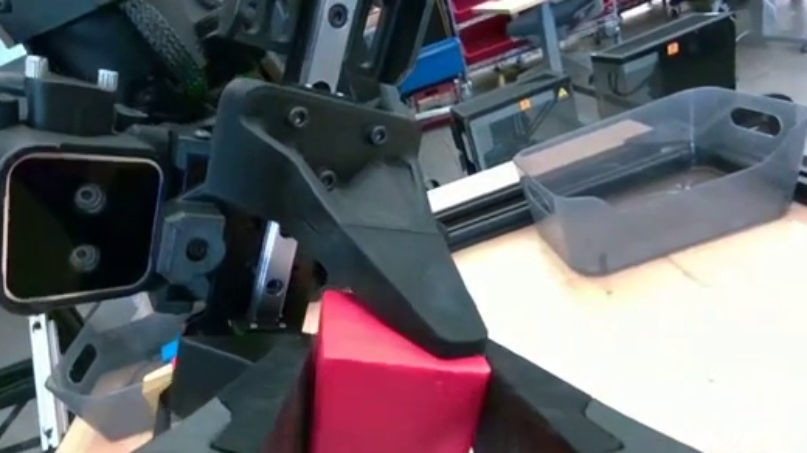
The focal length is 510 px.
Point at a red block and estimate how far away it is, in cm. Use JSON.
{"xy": [396, 397], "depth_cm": 8.7}
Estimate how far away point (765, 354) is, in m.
0.309
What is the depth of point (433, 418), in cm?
8.8
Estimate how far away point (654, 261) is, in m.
0.419
